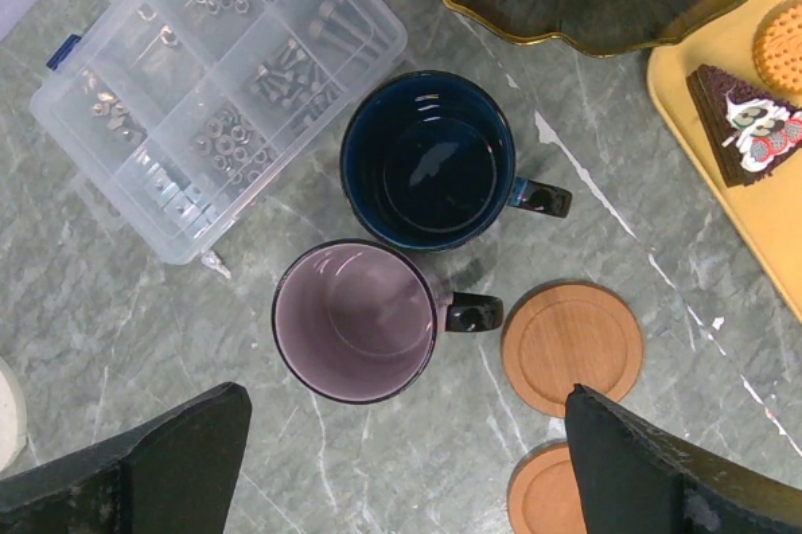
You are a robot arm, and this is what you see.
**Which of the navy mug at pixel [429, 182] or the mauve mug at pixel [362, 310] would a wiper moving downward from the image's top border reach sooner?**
the navy mug

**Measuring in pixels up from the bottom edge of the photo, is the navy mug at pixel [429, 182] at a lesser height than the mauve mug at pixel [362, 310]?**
no

